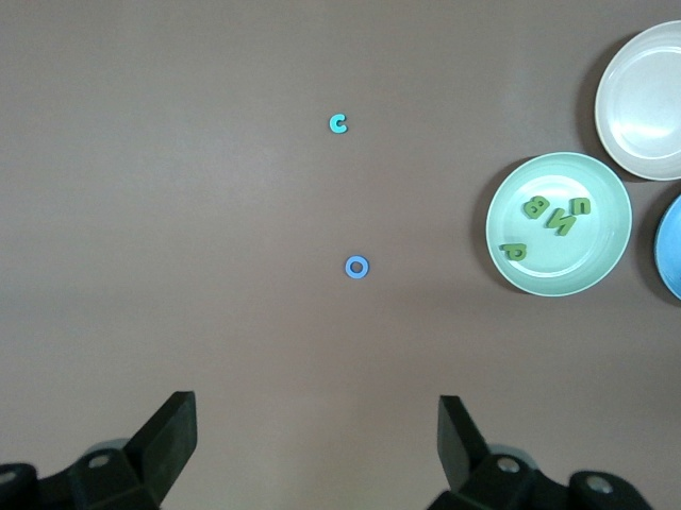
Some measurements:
What's the depth to the green plate @ 575,256? Answer in a sentence.
Answer:
In camera coordinates, the green plate @ 575,256 has a depth of 58.6 cm.
What's the distance to the spot at pixel 95,101 from the camera position? Answer in a sentence.
Answer:
Measured from the camera, the spot at pixel 95,101 is 56.9 cm away.
At what distance from the camera does the empty beige plate @ 645,101 appear? Answer in a sentence.
Answer:
The camera's distance to the empty beige plate @ 645,101 comes out to 55.1 cm.
Determine whether the spot at pixel 294,182 or the spot at pixel 28,470 is closer to the camera. Answer in a sentence.
Answer:
In the comparison between the spot at pixel 294,182 and the spot at pixel 28,470, the closer to the camera is the spot at pixel 28,470.
The spot at pixel 93,425 — depth? Answer in a sentence.
Answer:
From the viewpoint of this photo, the spot at pixel 93,425 is 65.2 cm away.
how far the empty beige plate @ 645,101 from the green plate @ 575,256
Answer in a sentence.
Answer:
Measured point to point, the empty beige plate @ 645,101 and the green plate @ 575,256 are 22.5 cm apart.
